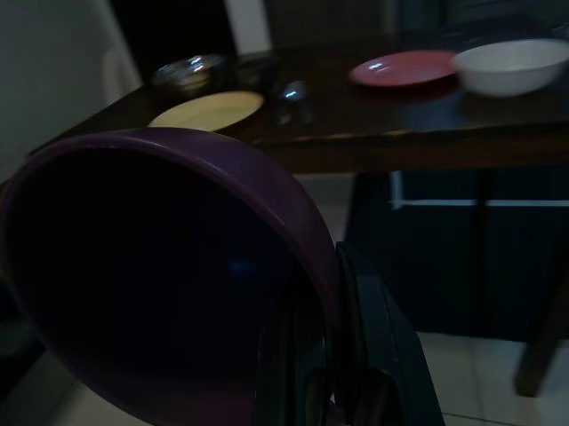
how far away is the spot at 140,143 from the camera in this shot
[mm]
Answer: I'd estimate 67 mm.
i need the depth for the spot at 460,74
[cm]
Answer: 57.6 cm, roughly.
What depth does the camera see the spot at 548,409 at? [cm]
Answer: The depth is 81.4 cm.
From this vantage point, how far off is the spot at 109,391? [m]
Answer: It's 0.105 m away.
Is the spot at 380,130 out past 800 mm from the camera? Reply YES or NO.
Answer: NO.
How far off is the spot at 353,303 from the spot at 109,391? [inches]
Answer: Close to 3.1 in.
